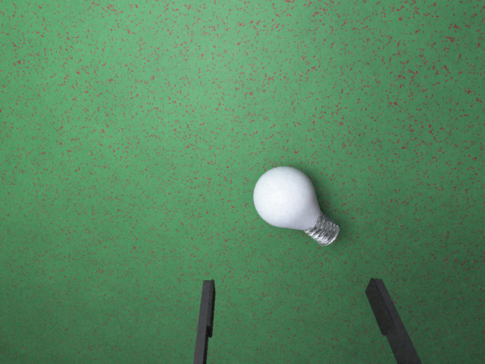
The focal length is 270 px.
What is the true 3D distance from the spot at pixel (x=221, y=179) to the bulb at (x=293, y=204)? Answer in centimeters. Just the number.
9.1

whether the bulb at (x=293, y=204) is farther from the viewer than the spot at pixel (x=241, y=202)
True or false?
false

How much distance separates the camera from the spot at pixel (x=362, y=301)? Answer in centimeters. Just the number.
31.9

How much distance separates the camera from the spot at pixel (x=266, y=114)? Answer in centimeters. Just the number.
25.4

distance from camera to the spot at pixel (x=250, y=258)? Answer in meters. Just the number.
0.318

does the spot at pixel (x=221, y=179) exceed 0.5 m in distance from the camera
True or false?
false

